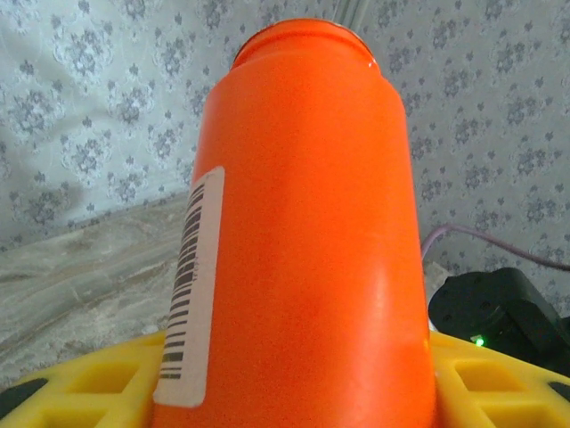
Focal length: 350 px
<question>Is it more than 11cm from the camera to the white barcode label at x=189, y=294?</question>
<answer>No</answer>
<question>Answer this for the image: the surface at x=420, y=113 closer to the camera than the surface at x=362, y=123?</question>
<answer>No</answer>
<question>Now determine: the surface at x=122, y=17 or the surface at x=378, y=237, which is farther from the camera?</question>
<answer>The surface at x=122, y=17</answer>
<question>How far is the white barcode label at x=189, y=294 located from the surface at x=420, y=113?</question>
<answer>69.7cm</answer>
<question>What is the distance between the camera and the surface at x=372, y=186?</question>
<answer>6.3cm</answer>
<question>Straight-line distance, the surface at x=122, y=17 to the surface at x=378, y=237?</question>
<answer>45.5cm</answer>
<question>Estimate how far from the lens the surface at x=100, y=203 is.</question>
<answer>50.7cm</answer>
